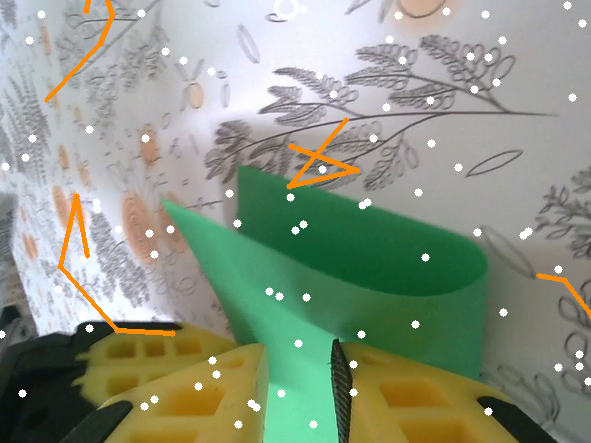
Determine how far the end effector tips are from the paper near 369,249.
3 centimeters

